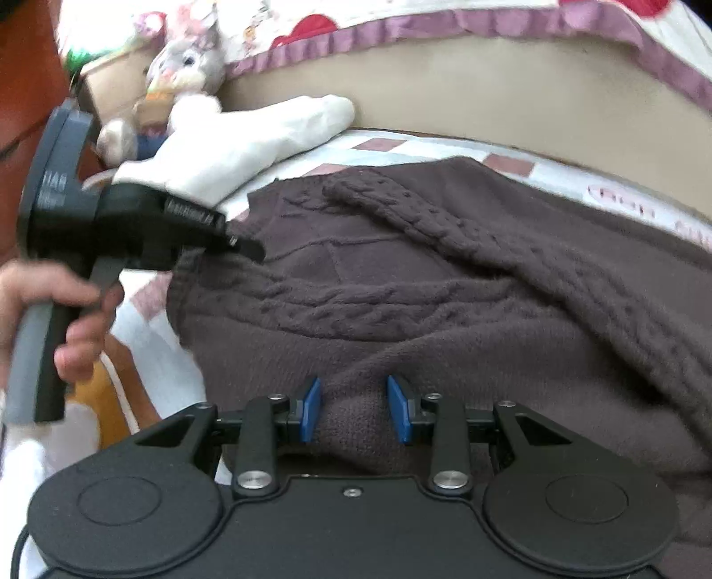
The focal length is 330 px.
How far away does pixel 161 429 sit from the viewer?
0.074m

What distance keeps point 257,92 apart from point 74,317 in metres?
0.741

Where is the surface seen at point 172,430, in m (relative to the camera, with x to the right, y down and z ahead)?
(-0.049, 0.034, 0.076)

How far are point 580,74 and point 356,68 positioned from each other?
38.5 centimetres

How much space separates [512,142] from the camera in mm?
414

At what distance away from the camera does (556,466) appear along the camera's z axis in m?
0.054

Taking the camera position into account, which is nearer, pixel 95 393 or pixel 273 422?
pixel 273 422

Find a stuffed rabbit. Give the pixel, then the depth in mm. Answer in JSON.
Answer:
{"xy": [187, 67], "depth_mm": 580}

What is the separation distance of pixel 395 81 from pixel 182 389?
0.547m

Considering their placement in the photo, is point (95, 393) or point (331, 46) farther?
point (331, 46)

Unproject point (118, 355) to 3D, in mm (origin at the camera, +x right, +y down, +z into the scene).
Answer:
(-204, 44, 233)

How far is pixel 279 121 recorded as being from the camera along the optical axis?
0.481 m

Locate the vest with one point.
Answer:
(445,285)

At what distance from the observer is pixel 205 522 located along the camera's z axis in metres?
0.042

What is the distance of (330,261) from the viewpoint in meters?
0.219

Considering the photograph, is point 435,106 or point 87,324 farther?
point 435,106

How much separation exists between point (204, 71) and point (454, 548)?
3.040 feet

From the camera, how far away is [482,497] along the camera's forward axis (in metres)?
0.051

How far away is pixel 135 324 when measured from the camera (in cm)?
25.8
